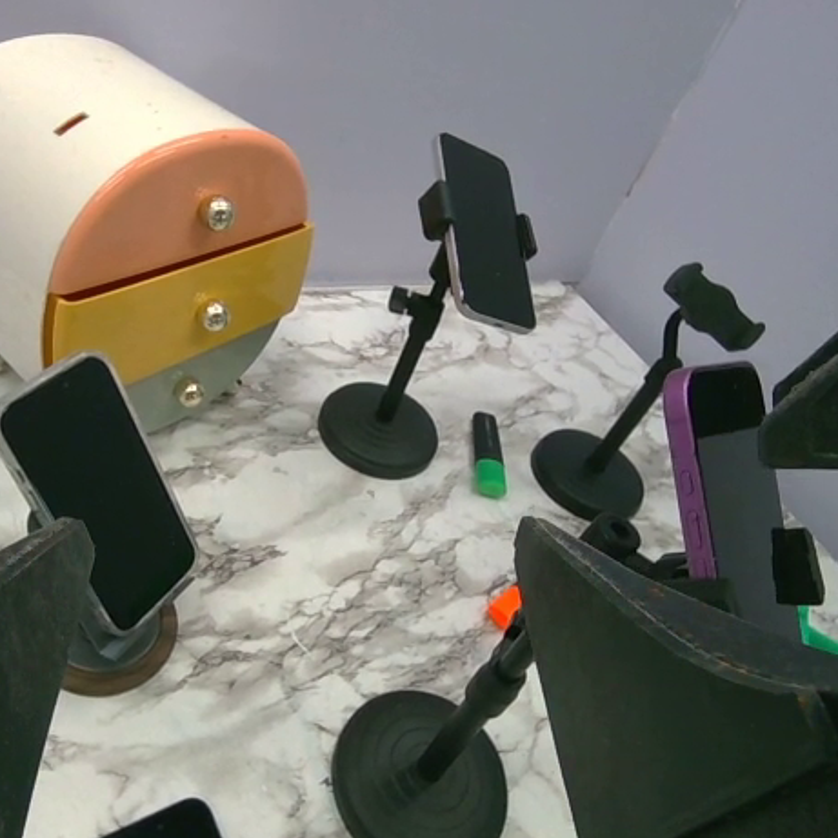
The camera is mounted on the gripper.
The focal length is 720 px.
**Which way does the purple-edged phone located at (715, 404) travel if it's shoved outward, away from the photo's middle, right or left?**
right

**After a horizontal flip of this frame, like a selfie preview, where would the purple-edged phone appear: right or left?**
left

